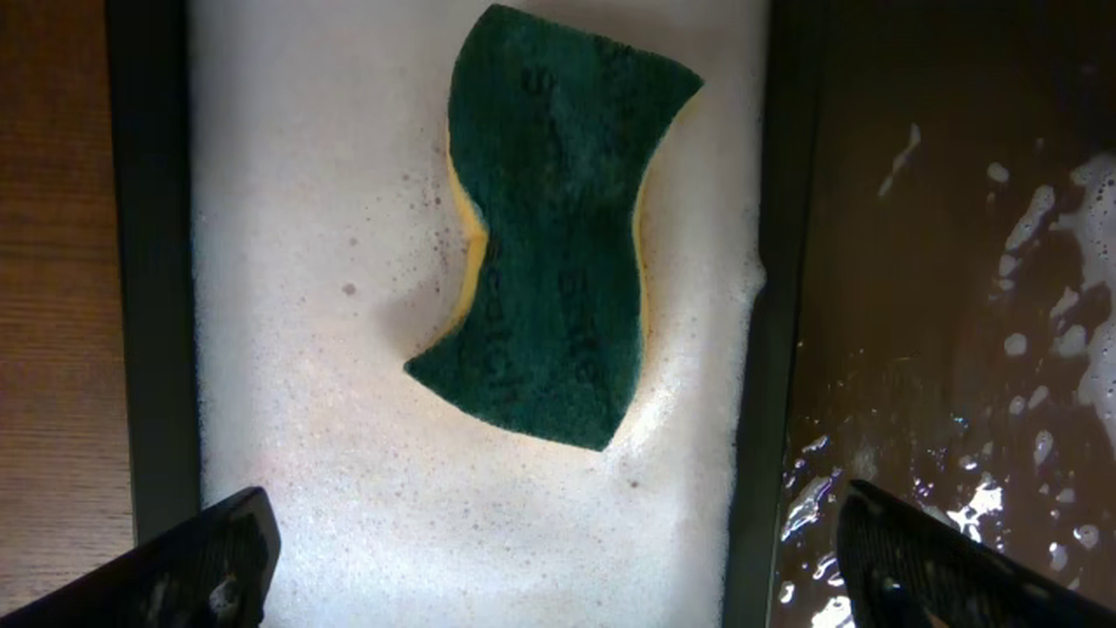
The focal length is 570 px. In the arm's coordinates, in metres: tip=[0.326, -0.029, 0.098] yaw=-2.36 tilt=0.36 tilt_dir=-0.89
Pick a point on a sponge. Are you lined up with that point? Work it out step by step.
Sponge: at (567, 102)
Going straight down, the gripper lands at: (546, 408)
Offset right in the image ~ 0.005 m
Offset up in the image ~ 0.087 m
Image right, in the arm's axes = (cos(yaw), sin(yaw)) = (cos(-2.36), sin(-2.36)) = (-0.710, -0.704)
Image up, in the arm's axes = (-sin(yaw), cos(yaw)) = (0.704, -0.710)
Move = offset right * image right + offset up * image up = 0.005 * (-0.710, -0.704) + 0.087 * (0.704, -0.710) = (0.058, -0.065) m
Target = tip + move = (0.326, -0.029) + (0.058, -0.065) = (0.384, -0.094) m
Length of the move = sqrt(0.058**2 + (-0.065)**2) = 0.087 m
Lined up (within 0.02 m)? 0.087 >= 0.02, so no
